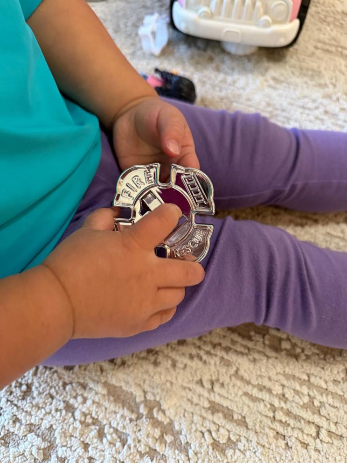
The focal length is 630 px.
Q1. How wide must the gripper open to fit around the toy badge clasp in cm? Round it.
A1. ~6 centimeters

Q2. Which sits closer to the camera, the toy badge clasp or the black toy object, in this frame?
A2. The toy badge clasp

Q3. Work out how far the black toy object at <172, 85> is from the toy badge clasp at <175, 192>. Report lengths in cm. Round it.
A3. ~16 centimeters

